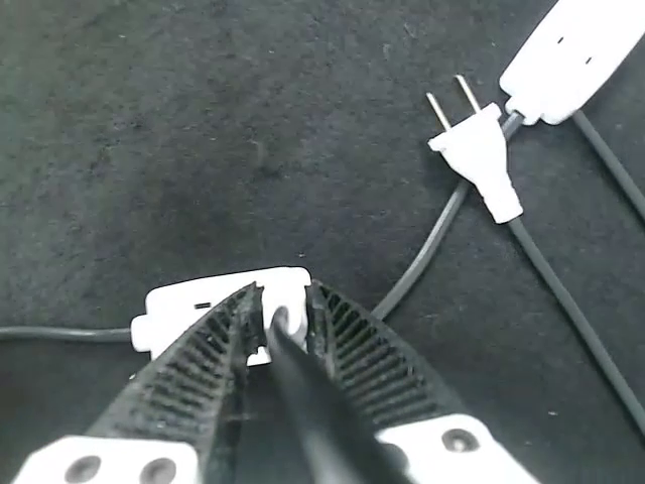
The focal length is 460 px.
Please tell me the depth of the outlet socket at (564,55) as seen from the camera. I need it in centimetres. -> The outlet socket at (564,55) has a depth from the camera of 15.7 cm.
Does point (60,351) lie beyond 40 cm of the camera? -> no
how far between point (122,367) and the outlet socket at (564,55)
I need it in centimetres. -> The actual distance between point (122,367) and the outlet socket at (564,55) is close to 18.6 cm.
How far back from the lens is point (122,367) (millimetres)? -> Seen from the camera, point (122,367) lies at a depth of 159 mm.
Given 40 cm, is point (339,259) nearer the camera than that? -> yes
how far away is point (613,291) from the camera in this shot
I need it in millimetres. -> The camera is separated from point (613,291) by 165 mm.
